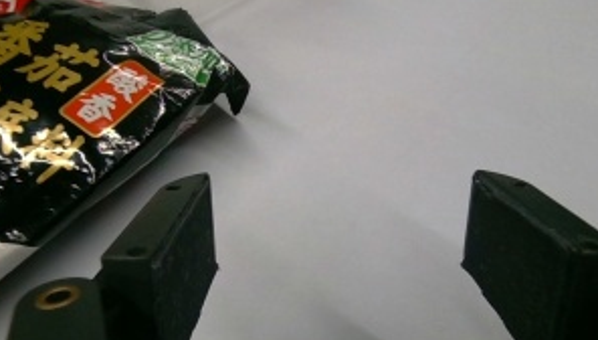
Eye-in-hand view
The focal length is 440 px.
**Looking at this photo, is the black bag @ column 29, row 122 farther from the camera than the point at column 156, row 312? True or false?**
True

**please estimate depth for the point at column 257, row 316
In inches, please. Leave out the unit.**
5.2

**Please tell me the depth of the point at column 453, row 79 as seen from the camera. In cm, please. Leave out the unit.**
21.6

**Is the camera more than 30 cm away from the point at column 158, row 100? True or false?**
False

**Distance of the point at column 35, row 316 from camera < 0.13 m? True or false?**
True

